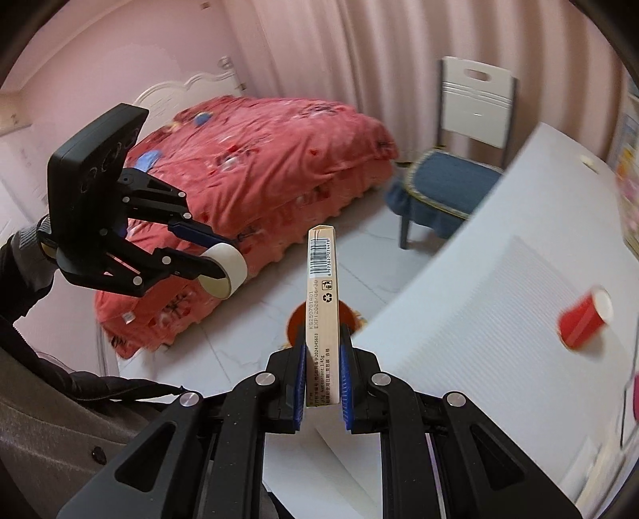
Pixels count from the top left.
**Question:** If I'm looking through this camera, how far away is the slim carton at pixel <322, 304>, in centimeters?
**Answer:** 11.6

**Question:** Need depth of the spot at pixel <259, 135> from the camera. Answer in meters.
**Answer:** 1.120

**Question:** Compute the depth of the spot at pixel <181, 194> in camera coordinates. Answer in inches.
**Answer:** 7.7

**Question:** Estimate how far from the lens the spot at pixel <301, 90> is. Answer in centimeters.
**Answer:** 178.4

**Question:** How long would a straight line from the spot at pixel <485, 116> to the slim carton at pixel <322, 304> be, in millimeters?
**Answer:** 1149

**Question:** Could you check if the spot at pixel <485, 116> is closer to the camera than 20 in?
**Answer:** nope

